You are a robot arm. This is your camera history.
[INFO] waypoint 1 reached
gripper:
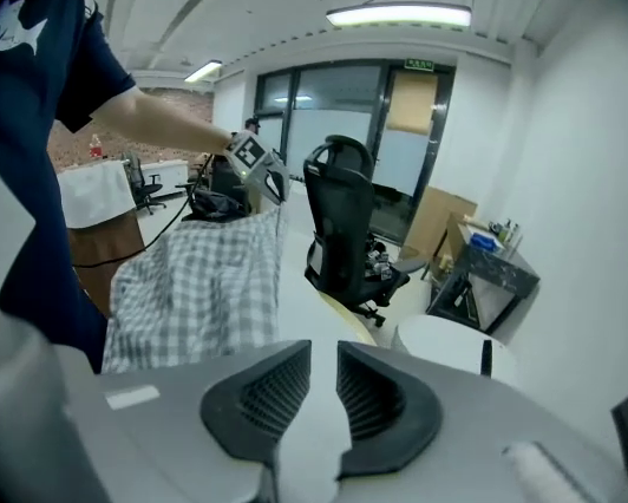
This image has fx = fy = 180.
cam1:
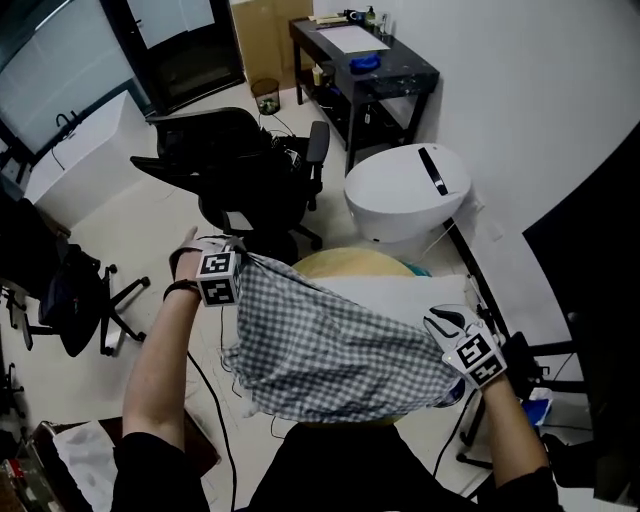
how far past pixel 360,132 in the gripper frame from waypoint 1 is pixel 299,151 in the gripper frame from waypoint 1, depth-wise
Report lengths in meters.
0.69
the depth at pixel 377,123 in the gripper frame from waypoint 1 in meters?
2.10
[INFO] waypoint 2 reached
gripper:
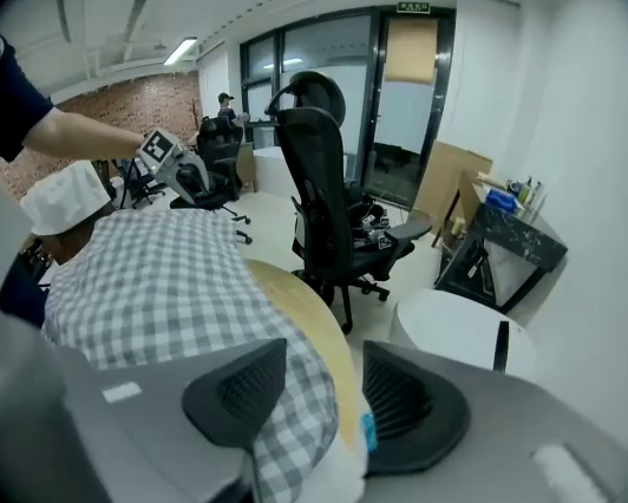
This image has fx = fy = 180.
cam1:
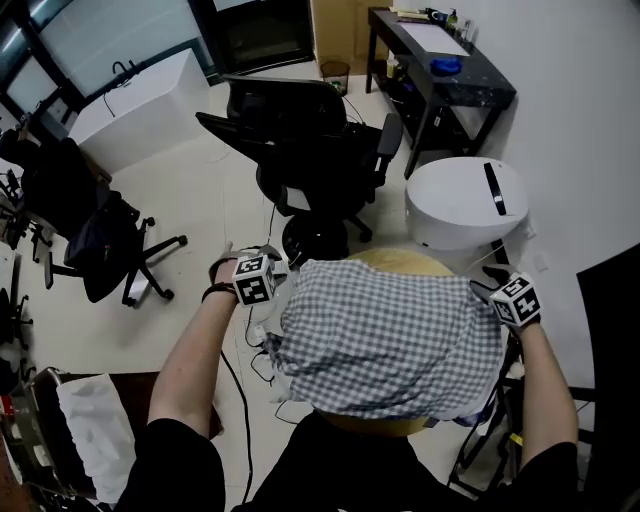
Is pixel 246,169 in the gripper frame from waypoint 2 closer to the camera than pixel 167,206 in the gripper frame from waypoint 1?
Yes
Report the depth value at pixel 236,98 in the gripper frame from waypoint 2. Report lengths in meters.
2.81
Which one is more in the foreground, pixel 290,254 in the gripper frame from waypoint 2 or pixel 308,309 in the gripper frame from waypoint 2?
pixel 308,309 in the gripper frame from waypoint 2
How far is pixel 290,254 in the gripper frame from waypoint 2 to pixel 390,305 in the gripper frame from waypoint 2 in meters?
0.93
